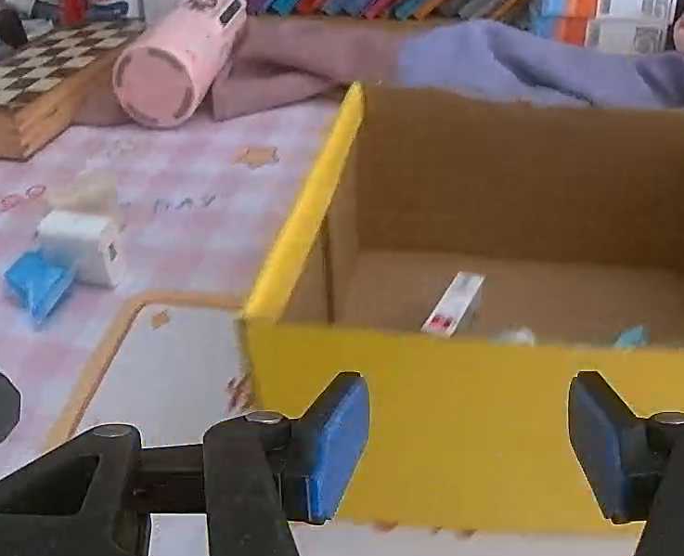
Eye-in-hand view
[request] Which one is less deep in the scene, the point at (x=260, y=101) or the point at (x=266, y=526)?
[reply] the point at (x=266, y=526)
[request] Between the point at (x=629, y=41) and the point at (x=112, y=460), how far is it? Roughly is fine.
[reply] 694 millimeters
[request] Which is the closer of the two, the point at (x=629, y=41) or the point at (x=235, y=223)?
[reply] the point at (x=235, y=223)
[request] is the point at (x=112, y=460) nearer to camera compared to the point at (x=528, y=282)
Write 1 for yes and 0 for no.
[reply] 1
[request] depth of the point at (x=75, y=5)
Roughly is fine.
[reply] 748 millimeters
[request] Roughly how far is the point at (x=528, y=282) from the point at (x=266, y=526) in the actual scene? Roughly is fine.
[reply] 377 millimeters
